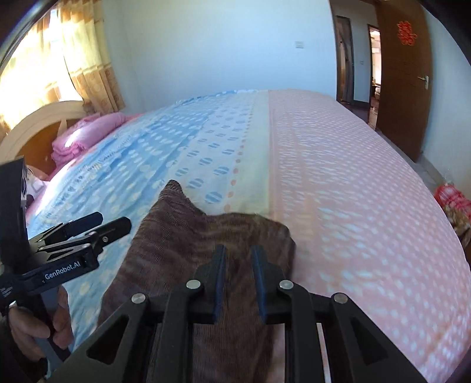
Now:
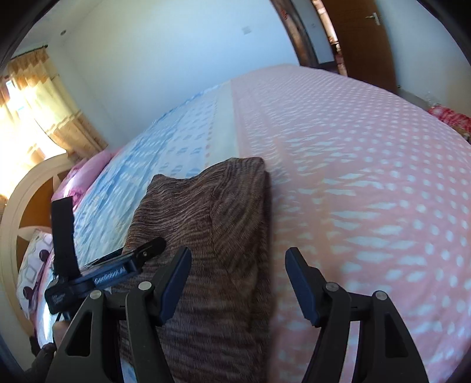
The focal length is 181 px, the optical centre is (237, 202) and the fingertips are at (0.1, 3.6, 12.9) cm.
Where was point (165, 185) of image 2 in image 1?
[182, 207]
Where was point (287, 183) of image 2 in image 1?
[311, 263]
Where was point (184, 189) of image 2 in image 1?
[200, 230]
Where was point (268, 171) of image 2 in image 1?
[295, 240]
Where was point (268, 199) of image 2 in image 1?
[289, 275]
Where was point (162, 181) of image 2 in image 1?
[180, 199]
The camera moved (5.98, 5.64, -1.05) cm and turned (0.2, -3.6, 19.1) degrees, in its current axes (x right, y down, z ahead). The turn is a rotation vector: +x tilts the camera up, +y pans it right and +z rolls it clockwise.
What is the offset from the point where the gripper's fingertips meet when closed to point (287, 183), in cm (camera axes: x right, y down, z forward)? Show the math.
Match in image 1: (311, 263)
Lens distortion: too large to triangulate
Depth by eye ≈ 19.5 cm
Right of the camera ≈ 5.6 cm
Down from the camera ≈ -2.1 cm
From the fingertips = (right, down, depth) - fingertips = (5.6, -2.1, 19.5) - (0.1, 3.6, 12.9) = (5.5, -5.7, 6.6) cm
Between the fingers? no
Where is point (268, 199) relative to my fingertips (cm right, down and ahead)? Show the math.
Match in image 1: (289, 275)
Lens distortion: too large to triangulate
Depth by eye ≈ 18.6 cm
Right of the camera = (x - centre x) × depth / focal length = (268 - 237) × 18.6 / 181 = 3.2 cm
Down from the camera = (y - centre y) × depth / focal length = (199 - 202) × 18.6 / 181 = -0.3 cm
From the fingertips = (right, down, depth) - fingertips = (3.2, -0.3, 18.6) - (0.1, 3.6, 12.9) = (3.1, -3.9, 5.7) cm
Between the fingers? no
